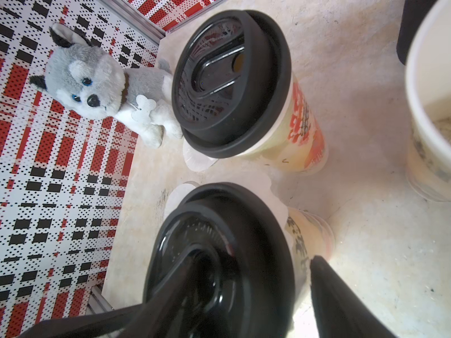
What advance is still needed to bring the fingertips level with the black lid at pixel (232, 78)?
4.3cm.
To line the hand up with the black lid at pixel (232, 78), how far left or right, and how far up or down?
Shift 1.1cm left and 8.2cm up.
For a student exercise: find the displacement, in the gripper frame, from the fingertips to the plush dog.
Move 27.7cm left, 6.7cm up and 27.2cm forward.
